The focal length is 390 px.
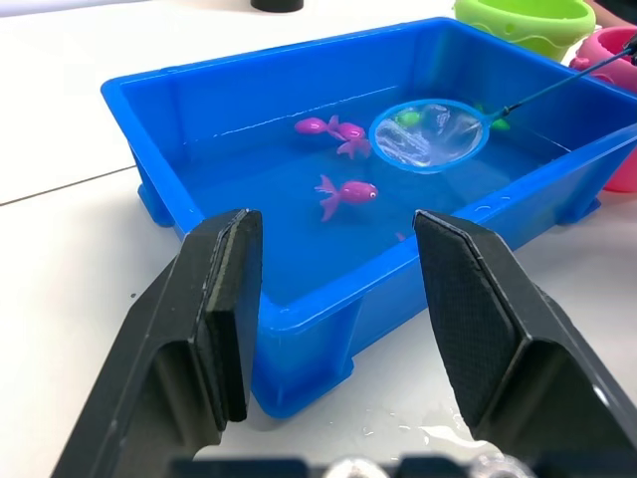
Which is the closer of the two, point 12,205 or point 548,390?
point 548,390

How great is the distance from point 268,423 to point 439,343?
11.4 cm

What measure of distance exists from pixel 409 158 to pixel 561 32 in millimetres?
198

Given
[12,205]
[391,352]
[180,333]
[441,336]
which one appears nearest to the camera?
[180,333]

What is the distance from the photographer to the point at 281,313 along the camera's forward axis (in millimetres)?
122

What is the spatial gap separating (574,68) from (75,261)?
37.7cm

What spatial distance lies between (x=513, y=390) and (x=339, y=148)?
0.24m

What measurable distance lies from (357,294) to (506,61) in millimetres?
283

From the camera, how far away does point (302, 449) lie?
16.0 cm

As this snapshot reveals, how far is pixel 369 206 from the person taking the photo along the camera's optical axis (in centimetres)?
24.4

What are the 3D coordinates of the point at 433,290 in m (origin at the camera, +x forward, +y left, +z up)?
(0.083, -0.025, -0.012)

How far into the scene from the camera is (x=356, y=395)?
0.18 metres

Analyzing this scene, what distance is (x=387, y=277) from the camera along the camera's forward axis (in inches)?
5.30

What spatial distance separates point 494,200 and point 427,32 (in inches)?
8.85

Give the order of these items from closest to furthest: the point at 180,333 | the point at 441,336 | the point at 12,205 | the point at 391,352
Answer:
1. the point at 180,333
2. the point at 441,336
3. the point at 391,352
4. the point at 12,205

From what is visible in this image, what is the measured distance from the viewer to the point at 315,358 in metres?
0.16

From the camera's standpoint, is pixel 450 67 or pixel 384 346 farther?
pixel 450 67

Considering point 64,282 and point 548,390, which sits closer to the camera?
point 548,390

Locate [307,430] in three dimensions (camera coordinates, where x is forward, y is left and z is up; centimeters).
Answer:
(16.5, 0.4, -8.4)

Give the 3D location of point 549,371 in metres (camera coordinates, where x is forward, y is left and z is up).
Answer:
(0.057, -0.035, -0.021)

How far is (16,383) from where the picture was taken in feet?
0.57

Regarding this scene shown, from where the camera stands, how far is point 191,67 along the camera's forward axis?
0.23m

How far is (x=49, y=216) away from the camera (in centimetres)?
25.4
